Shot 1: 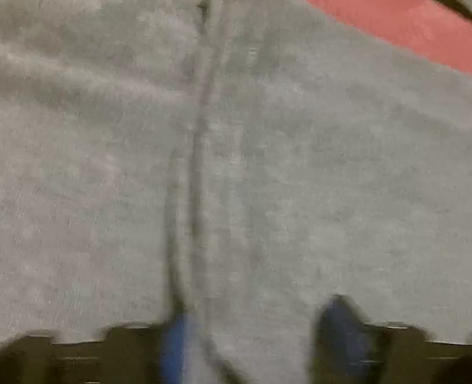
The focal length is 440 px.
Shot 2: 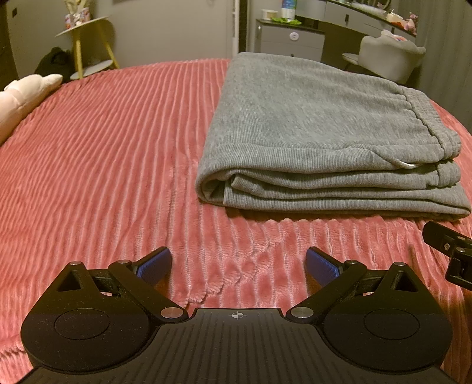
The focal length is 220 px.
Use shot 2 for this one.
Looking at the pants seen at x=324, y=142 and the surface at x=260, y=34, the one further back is the surface at x=260, y=34.
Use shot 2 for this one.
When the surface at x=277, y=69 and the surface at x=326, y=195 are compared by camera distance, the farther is the surface at x=277, y=69.
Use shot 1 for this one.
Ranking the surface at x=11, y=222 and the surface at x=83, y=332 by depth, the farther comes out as the surface at x=11, y=222.
